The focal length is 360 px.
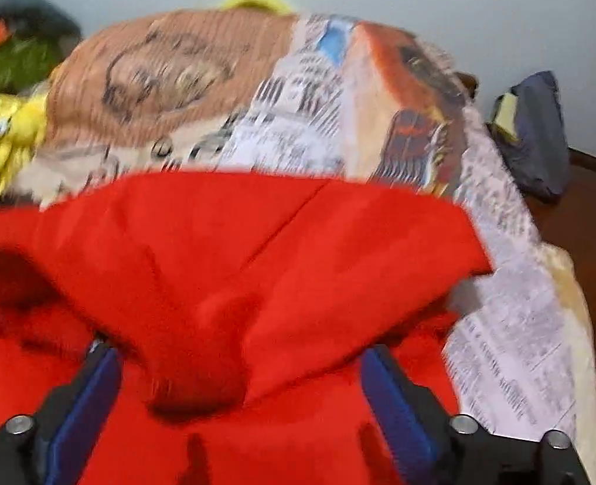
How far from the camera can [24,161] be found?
46.6 cm

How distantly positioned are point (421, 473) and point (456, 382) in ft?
0.56

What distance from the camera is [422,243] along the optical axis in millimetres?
235

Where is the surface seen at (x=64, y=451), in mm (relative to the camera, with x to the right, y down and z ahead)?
(-50, 47, 57)

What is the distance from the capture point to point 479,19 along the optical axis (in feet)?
3.40

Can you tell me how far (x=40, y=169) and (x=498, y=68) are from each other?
1.54 m

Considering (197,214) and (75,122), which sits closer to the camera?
(197,214)

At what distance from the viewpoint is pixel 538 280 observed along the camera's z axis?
27.9cm

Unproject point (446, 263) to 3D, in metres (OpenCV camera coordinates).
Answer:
(0.098, 0.012, 0.222)

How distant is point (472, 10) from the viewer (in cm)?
102.0

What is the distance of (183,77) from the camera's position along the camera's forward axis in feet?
1.77

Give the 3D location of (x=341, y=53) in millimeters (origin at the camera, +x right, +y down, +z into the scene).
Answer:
(79, -298, 513)

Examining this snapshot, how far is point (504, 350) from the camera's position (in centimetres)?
22.7

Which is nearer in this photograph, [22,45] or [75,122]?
[75,122]

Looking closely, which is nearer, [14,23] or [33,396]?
[33,396]

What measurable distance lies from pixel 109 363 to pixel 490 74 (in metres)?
1.57

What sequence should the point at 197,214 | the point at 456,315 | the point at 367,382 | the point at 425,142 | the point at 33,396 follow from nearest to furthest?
1. the point at 367,382
2. the point at 33,396
3. the point at 456,315
4. the point at 197,214
5. the point at 425,142

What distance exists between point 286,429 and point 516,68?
154.7 cm

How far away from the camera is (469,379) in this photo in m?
0.21

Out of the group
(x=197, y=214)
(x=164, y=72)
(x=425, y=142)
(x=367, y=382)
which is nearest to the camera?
(x=367, y=382)

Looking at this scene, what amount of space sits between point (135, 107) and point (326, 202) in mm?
435

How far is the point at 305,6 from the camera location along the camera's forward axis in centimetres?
114.6

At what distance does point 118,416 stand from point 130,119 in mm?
507
